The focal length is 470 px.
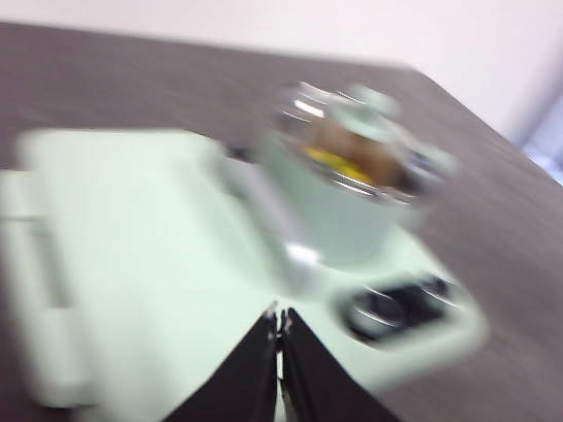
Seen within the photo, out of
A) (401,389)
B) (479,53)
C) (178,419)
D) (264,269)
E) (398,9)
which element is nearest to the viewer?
(178,419)

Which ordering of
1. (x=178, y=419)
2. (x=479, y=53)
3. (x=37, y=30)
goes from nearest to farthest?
(x=178, y=419) < (x=37, y=30) < (x=479, y=53)

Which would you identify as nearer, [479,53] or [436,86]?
[436,86]

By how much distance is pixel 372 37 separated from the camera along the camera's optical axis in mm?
1025

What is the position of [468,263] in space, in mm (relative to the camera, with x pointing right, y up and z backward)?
(231, -65, -583)

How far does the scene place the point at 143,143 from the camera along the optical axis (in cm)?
40.0

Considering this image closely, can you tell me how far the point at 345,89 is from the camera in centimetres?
84.8

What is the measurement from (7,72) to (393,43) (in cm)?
80.6

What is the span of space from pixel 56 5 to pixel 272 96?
0.326m

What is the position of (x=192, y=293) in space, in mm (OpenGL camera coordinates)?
(-57, -53, -302)

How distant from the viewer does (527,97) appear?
1.554 m

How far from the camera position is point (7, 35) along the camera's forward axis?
60.7 centimetres

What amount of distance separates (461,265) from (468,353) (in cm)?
13.4

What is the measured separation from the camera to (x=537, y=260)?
0.640 metres

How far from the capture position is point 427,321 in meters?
0.399

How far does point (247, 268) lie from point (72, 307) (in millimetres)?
116

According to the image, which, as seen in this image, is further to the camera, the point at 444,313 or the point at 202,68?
the point at 202,68

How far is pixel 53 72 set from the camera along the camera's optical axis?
1.903 feet

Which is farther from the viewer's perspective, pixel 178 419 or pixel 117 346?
pixel 117 346

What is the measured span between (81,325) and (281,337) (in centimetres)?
19.7

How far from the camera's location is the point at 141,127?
0.557 m

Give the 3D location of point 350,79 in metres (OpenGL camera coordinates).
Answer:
(0.131, 0.248, -0.888)

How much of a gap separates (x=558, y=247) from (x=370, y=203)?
0.461 metres
